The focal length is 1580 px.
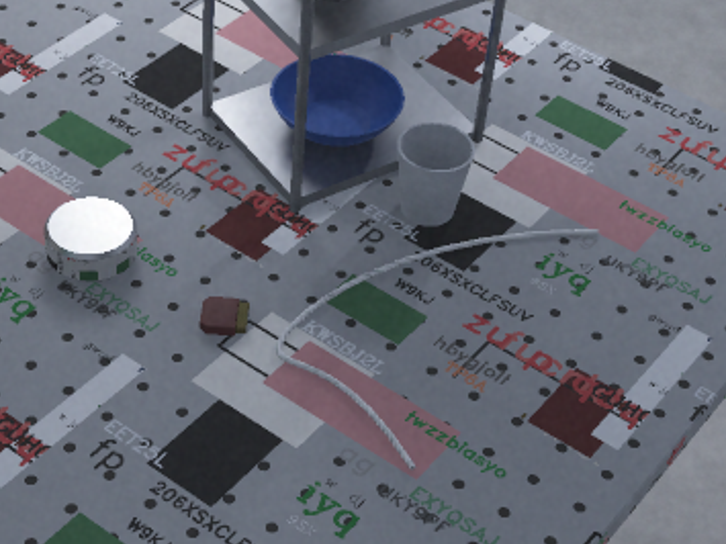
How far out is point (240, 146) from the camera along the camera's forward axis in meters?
1.593

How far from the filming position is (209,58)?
157.8 cm

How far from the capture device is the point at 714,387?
1410 millimetres

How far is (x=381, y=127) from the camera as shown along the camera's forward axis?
1556 millimetres

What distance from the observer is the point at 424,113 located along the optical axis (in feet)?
5.382

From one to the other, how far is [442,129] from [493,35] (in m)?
0.106

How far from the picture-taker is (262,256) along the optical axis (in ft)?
4.875

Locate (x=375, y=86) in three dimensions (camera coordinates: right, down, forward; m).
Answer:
(0.012, -0.190, 1.631)

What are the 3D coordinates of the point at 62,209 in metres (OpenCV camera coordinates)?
(-0.279, -0.058, 1.460)

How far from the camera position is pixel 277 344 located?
139.9cm

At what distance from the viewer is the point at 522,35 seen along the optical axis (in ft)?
5.826

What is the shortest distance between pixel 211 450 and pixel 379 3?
0.451 metres
